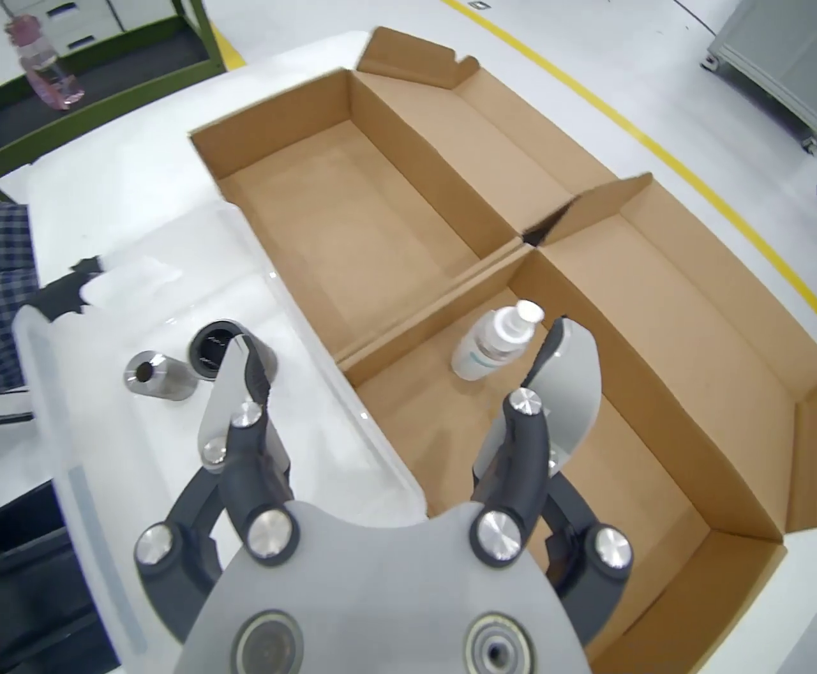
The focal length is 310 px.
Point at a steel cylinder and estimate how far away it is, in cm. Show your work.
Location: (156, 375)
Endpoints: (154, 397), (168, 356)
Size in pixels = sqrt((168 - 154)^2 + (397 - 356)^2) = 43 px
Real size ≈ 3.8 cm
Distance from the camera = focal length * real size / size in pixels = 310 * 3.8 / 43 = 27.4 cm
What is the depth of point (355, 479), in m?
0.271
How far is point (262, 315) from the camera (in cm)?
32.1
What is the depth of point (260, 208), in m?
0.367
